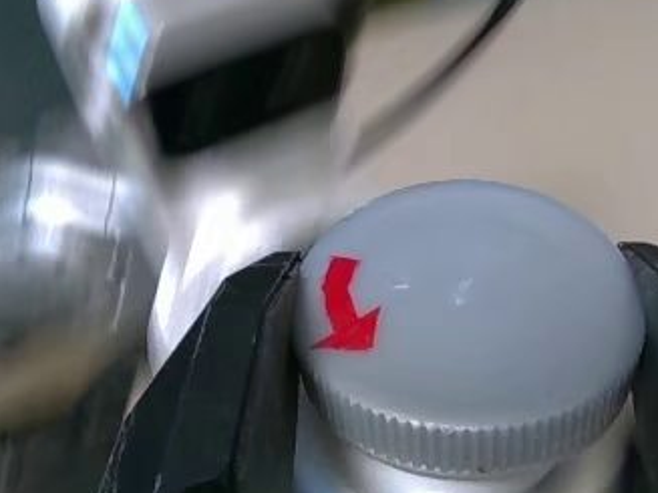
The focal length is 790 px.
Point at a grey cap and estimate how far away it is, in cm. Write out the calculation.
Pixel: (471, 318)
Endpoints: (296, 329), (642, 329)
Apparent size = 642 - 296 = 346 px
Physical size ~ 4.9 cm
Distance from the camera = focal length * physical size / apparent size = 790 * 4.9 / 346 = 11.2 cm
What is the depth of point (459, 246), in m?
0.12
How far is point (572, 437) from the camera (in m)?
0.10
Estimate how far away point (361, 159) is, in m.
0.54
